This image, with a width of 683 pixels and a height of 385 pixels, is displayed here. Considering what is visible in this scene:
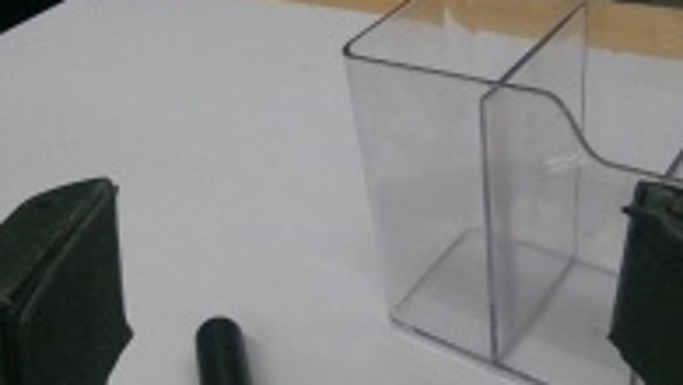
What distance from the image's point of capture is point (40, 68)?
0.481 m

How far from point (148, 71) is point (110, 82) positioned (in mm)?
24

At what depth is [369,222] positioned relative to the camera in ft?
1.004

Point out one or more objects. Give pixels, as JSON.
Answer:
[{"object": "organizer", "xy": [621, 176]}]

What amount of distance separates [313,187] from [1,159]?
17.8 centimetres

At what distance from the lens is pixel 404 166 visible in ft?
0.697

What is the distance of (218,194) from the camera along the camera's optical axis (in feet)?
1.110

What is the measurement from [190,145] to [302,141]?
58 millimetres

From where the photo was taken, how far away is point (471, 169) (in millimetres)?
196

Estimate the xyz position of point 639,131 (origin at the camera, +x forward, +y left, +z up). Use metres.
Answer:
(0.229, -0.088, 0.018)

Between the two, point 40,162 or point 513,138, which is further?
point 40,162

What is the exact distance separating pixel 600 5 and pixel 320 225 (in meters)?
0.140

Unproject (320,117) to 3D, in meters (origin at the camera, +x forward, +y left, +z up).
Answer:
(0.379, 0.011, 0.037)

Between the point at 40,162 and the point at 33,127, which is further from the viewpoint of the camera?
the point at 33,127

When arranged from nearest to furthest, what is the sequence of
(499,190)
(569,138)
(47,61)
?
(569,138), (499,190), (47,61)

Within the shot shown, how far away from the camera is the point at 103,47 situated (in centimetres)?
49.4

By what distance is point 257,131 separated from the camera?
0.378 meters

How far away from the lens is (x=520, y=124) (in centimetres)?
17.8
